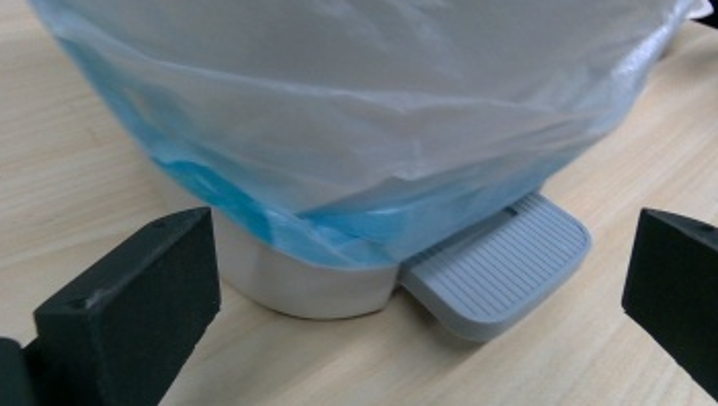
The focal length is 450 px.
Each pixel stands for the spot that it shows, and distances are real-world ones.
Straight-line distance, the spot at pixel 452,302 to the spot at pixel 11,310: 6 inches.
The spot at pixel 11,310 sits 6 inches from the camera.
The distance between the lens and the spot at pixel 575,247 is 6 inches.
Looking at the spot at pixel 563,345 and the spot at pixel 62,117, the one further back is the spot at pixel 62,117.
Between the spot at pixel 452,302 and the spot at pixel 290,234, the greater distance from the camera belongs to the spot at pixel 452,302.
